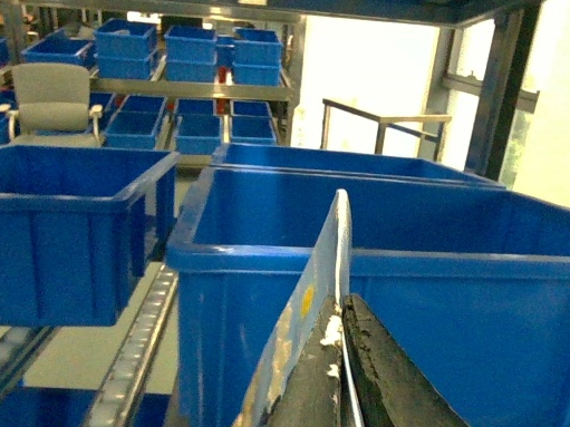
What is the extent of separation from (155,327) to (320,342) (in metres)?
0.57

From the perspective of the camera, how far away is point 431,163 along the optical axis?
2.988 feet

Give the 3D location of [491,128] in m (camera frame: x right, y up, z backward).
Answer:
(0.377, 0.155, -0.807)

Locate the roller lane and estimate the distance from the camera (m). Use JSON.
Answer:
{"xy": [128, 368], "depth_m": 0.506}

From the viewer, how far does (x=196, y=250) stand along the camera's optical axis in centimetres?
30.0

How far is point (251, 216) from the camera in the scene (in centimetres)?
65.3

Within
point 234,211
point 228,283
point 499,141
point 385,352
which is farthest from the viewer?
point 499,141

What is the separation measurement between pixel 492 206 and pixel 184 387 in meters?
0.55

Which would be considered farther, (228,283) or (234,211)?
(234,211)

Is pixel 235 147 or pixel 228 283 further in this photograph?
pixel 235 147

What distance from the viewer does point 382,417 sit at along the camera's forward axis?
0.234 feet

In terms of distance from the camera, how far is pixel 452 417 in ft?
0.21

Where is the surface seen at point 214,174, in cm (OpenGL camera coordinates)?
(-9.6, 5.3, -61.8)

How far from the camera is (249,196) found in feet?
2.12

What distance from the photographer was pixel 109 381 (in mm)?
481

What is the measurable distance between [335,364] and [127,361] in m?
0.50

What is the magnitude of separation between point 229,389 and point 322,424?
0.962 ft

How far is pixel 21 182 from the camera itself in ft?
2.95
